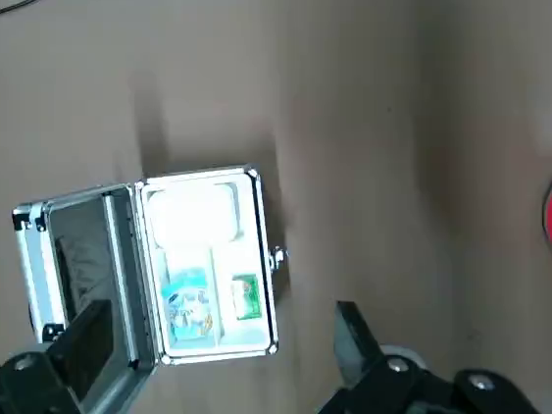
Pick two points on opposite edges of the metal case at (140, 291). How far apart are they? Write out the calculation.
Physical span ≈ 27.6 cm
Opposite edges: (30, 313), (271, 267)
Span in the image = √((271 - 30)² + (313 - 267)²) = 245 px
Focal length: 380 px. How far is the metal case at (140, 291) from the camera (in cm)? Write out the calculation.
Distance = focal length · physical span / span in the image = 380 · 27.6 / 245 = 42.8 cm
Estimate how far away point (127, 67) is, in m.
0.591
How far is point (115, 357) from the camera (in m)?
0.465
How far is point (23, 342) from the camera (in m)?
0.635
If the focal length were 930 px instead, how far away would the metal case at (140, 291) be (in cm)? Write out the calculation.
Distance = focal length · physical span / span in the image = 930 · 27.6 / 245 = 104.8 cm
